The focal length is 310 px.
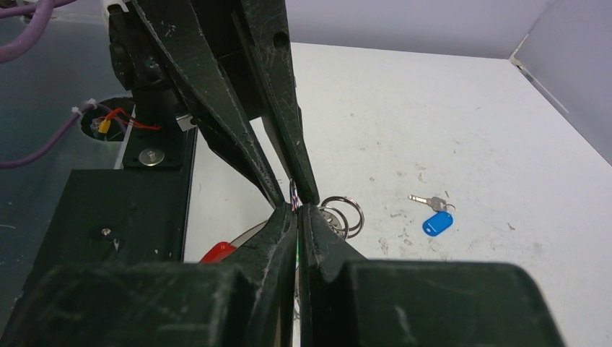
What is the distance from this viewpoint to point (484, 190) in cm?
45.8

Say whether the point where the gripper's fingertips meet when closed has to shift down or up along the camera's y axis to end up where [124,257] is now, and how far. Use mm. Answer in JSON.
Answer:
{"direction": "down", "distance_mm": 67}

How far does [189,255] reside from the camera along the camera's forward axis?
32.8 cm

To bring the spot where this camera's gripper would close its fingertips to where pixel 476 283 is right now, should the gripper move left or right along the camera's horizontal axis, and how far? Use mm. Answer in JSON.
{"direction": "right", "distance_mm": 21}

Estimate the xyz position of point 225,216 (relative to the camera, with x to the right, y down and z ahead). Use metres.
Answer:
(-0.091, 0.051, 0.365)

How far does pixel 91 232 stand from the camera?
12.81 inches

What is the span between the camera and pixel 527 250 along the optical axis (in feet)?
1.312

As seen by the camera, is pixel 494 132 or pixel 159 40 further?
pixel 494 132

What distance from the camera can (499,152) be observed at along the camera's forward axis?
0.521 m

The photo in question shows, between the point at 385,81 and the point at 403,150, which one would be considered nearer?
the point at 403,150

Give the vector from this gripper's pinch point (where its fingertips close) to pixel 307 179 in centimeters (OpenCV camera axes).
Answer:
(0.5, -1.5, 0.3)

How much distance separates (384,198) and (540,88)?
0.570 meters

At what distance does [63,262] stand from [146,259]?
0.076 meters

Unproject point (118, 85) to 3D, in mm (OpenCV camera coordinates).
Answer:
(-287, -135, 482)

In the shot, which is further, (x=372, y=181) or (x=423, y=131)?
(x=423, y=131)

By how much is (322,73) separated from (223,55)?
1.504 feet

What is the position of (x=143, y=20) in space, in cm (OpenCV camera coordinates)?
(-6.6, -6.3, 12.8)

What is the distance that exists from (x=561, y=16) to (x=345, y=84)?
1.724 feet

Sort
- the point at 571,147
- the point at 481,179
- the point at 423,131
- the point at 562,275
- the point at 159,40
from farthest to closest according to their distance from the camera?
the point at 571,147, the point at 423,131, the point at 481,179, the point at 562,275, the point at 159,40

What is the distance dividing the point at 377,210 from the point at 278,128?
285mm

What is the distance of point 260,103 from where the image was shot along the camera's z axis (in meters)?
0.164

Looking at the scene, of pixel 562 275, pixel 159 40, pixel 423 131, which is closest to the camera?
pixel 159 40

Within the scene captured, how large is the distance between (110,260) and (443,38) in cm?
79.3

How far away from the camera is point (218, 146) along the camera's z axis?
0.187 metres

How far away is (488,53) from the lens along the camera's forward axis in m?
0.791

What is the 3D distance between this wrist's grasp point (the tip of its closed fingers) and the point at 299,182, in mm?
14

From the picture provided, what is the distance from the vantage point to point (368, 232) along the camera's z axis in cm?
38.1
